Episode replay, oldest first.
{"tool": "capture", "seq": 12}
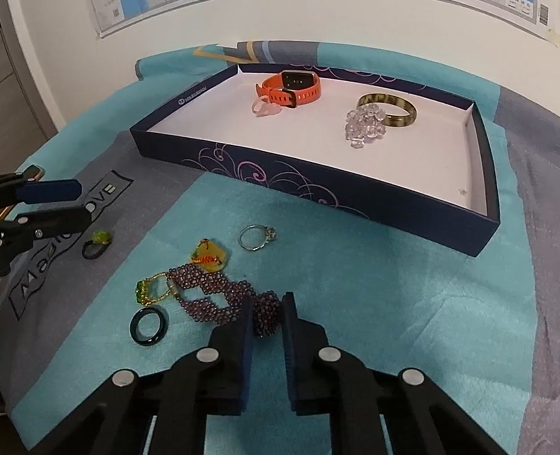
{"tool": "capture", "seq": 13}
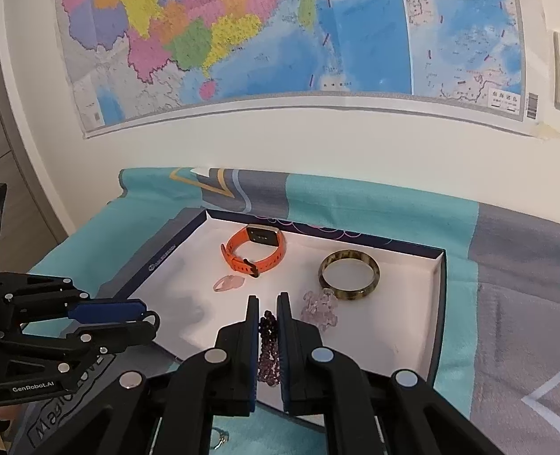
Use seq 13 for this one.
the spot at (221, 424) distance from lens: 16.3 cm
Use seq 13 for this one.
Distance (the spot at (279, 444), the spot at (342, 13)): 39.6 cm
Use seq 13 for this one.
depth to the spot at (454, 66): 20.0 cm
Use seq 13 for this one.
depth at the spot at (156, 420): 6.1 cm
